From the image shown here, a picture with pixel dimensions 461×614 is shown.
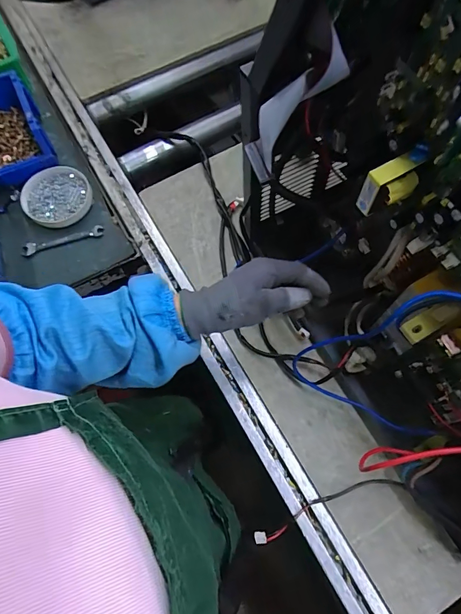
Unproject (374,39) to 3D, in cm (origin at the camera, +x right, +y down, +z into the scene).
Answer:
(12.7, -23.5, 33.3)

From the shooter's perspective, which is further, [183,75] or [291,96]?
[183,75]

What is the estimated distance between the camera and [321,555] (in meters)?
0.454

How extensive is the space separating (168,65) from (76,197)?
1.256 feet

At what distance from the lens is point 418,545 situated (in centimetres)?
44.4

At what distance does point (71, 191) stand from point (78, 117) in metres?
0.196

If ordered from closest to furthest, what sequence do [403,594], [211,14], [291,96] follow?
1. [291,96]
2. [403,594]
3. [211,14]

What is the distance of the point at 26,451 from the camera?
205 mm

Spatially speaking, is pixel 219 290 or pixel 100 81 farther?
pixel 100 81

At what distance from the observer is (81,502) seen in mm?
209

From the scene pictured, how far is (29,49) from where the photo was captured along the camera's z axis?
789mm

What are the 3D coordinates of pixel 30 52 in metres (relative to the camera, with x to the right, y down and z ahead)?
(-0.403, -0.515, 0.796)

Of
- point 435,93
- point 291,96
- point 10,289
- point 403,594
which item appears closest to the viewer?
point 435,93

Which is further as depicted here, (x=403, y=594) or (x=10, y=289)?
(x=403, y=594)

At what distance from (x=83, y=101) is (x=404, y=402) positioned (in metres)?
0.777

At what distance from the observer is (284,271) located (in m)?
0.391

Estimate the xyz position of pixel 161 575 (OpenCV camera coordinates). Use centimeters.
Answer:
(-3.8, 14.8, 21.0)

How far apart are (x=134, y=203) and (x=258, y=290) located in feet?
1.171

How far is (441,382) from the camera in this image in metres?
0.370

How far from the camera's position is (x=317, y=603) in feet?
3.285

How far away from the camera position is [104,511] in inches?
8.34

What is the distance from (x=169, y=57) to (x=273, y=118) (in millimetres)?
624
